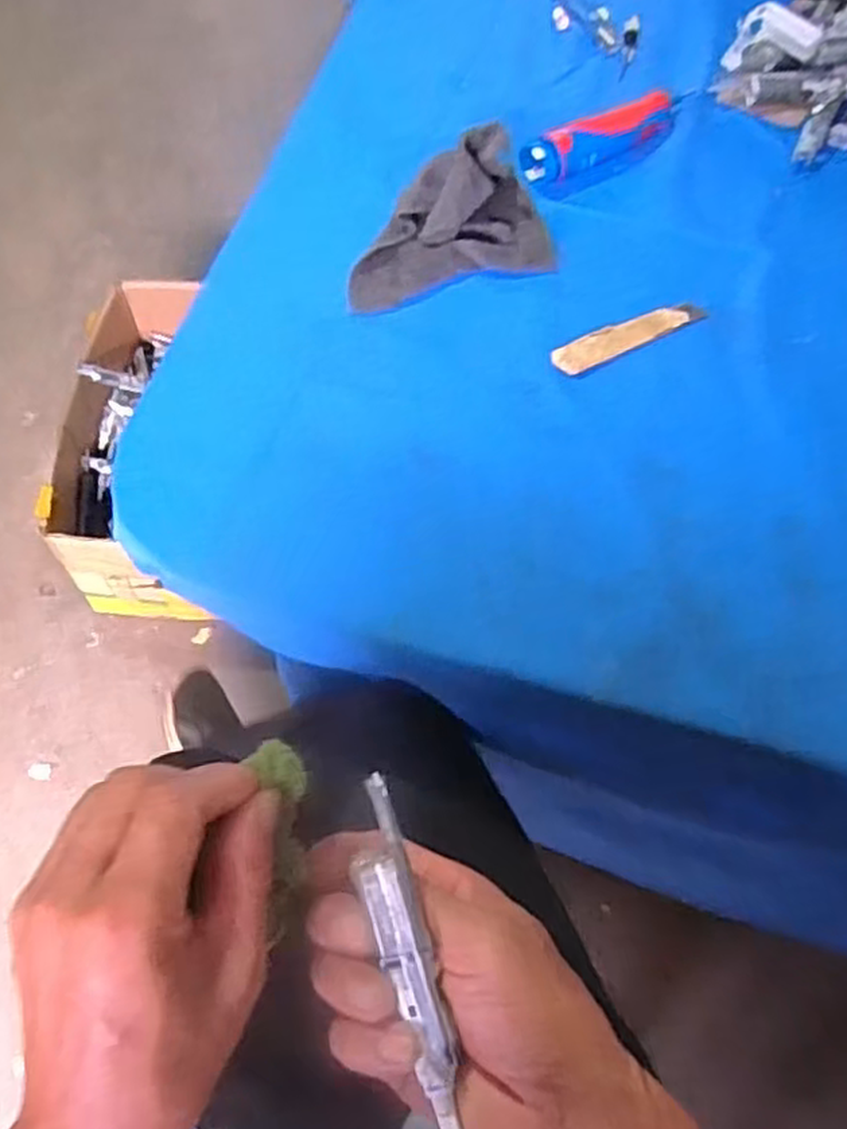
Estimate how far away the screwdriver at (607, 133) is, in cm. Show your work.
Edges: (520, 170), (677, 113)
Physical size across the line of sight ~ 12.6 cm
Size in pixels = sqrt((677 - 520)**2 + (170 - 113)**2) = 167 px
Focal length ~ 840 px
Depth = focal length * physical size / size in pixels = 840 * 12.6 / 167 = 63.4 cm
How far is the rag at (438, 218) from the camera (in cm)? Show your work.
Edges: (347, 291), (553, 239)
Physical size across the line of sight ~ 14.7 cm
Size in pixels = sqrt((553 - 347)**2 + (291 - 239)**2) = 212 px
Depth = focal length * physical size / size in pixels = 840 * 14.7 / 212 = 58.2 cm
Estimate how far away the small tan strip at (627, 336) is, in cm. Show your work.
Edges: (554, 368), (693, 305)
Physical size across the line of sight ~ 10.2 cm
Size in pixels = sqrt((693 - 554)**2 + (368 - 305)**2) = 153 px
Depth = focal length * physical size / size in pixels = 840 * 10.2 / 153 = 56.0 cm
